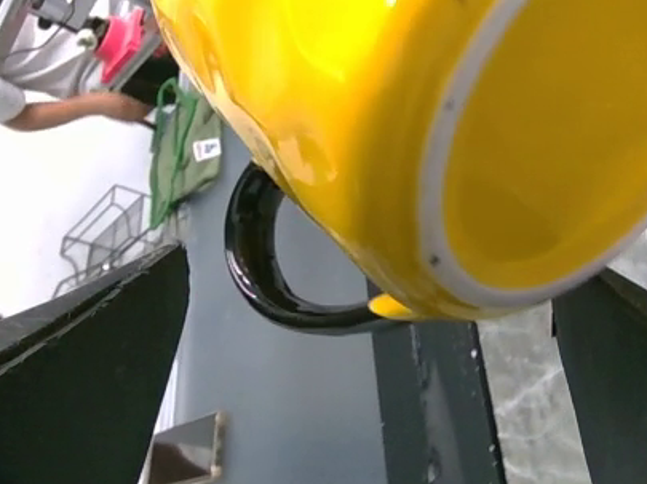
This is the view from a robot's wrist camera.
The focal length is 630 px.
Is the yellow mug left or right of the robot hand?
My answer: right.

